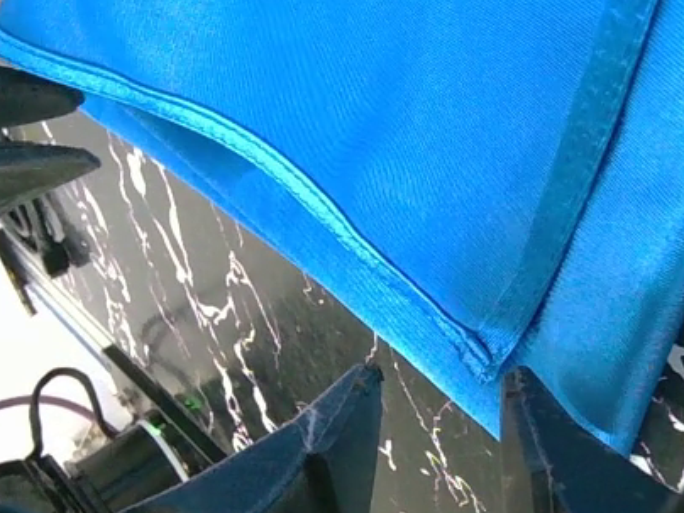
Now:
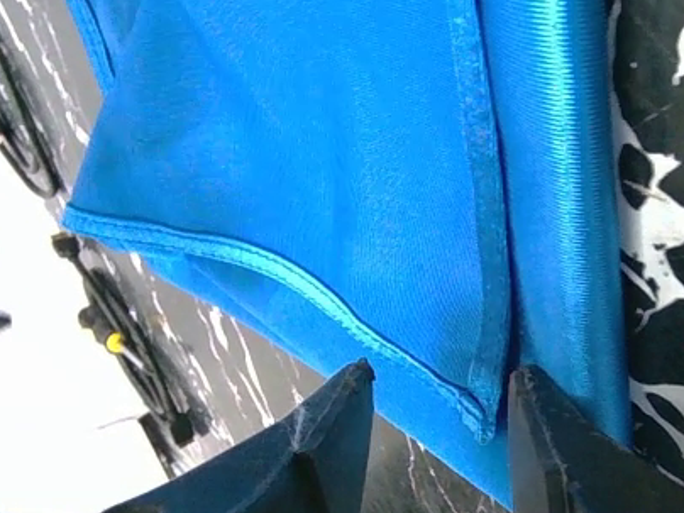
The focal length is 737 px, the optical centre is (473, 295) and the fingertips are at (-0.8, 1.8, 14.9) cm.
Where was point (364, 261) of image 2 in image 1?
[382, 177]
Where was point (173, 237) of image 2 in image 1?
[127, 89]
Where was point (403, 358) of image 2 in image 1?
[404, 283]
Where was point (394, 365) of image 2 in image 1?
[390, 285]
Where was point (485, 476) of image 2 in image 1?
[472, 402]
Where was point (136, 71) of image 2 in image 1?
out of view
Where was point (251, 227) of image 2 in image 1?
[232, 99]
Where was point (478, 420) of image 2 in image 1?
[482, 364]
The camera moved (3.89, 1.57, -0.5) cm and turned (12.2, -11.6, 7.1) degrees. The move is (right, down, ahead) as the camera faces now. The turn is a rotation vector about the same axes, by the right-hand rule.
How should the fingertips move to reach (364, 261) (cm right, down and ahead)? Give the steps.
In image 1: (382, 177)
Lens distortion: small
With the camera's turn undone = (382, 177) rotated by (-12.2, 11.6, -7.1) degrees = (528, 338)
Parallax in x = 528 - 364 = 164 px
Pixels from centre = 528 - 473 = 55 px
Depth = (focal length × move right - pixels from centre × move ahead) / parallax = (737 × 3.89 - 55 × (-0.5)) / 164 = (2866.93 - (-27.5)) / 164 = 2894.43 / 164 = 17.6 cm
Right of the camera = (x - centre x) × depth / focal length = (364 - 473) × 17.6 / 737 = -2.6 cm
Down from the camera = (y - centre y) × depth / focal length = (261 - 295) × 17.6 / 737 = -0.8 cm
From the fingertips = (right, down, depth) - fingertips = (-2.6, -0.8, 17.6) - (-0.8, 1.8, 14.9) = (-1.8, -2.6, 2.7) cm
Would closing now pinch that exact spot? no
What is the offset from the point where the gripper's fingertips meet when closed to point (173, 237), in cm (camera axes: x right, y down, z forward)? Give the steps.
In image 1: (127, 89)
Lens distortion: small
With the camera's turn undone = (127, 89) rotated by (-12.2, 11.6, -7.1) degrees = (292, 290)
Parallax in x = 292 - 173 = 119 px
Pixels from centre = 292 - 473 = -181 px
Depth = (focal length × move right - pixels from centre × move ahead) / parallax = (737 × 3.89 - (-181) × (-0.5)) / 119 = (2866.93 - 90.5) / 119 = 2776.43 / 119 = 23.3 cm
Right of the camera = (x - centre x) × depth / focal length = (173 - 473) × 23.3 / 737 = -9.5 cm
Down from the camera = (y - centre y) × depth / focal length = (237 - 295) × 23.3 / 737 = -1.8 cm
From the fingertips = (right, down, depth) - fingertips = (-9.5, -1.8, 23.3) - (-0.8, 1.8, 14.9) = (-8.7, -3.6, 8.4) cm
Would closing now pinch that exact spot? no
